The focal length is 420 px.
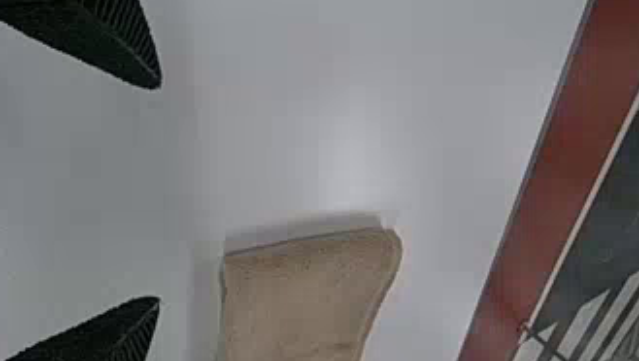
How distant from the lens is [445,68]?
0.359 metres

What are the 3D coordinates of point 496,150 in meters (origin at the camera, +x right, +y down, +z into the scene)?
(0.193, -0.033, 0.455)

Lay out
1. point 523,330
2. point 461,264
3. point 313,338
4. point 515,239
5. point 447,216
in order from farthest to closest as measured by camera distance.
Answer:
point 523,330, point 515,239, point 461,264, point 447,216, point 313,338

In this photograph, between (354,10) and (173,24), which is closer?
(173,24)

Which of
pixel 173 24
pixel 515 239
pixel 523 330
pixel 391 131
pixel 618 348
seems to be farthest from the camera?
pixel 618 348

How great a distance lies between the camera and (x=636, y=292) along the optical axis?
476.6 centimetres

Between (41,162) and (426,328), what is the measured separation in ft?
1.656

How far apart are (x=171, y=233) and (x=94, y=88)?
0.111m

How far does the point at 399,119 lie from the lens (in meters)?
0.358

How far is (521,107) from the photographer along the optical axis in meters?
0.443

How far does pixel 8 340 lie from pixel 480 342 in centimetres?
323.6

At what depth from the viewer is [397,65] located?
1.080 ft

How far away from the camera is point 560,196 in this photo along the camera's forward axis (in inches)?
100.40

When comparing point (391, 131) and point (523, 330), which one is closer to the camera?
point (391, 131)

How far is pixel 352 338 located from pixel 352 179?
0.185m

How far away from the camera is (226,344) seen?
13.99 inches

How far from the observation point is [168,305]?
1.059ft

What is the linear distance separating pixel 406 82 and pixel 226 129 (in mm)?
154

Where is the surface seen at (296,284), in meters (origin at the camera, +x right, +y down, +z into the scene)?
(-0.020, 0.088, 0.355)

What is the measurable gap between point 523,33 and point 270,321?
0.349 meters

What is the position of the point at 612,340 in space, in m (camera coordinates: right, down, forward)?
(3.847, 2.105, 5.342)

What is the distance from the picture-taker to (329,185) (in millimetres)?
352

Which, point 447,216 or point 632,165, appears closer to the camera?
point 447,216
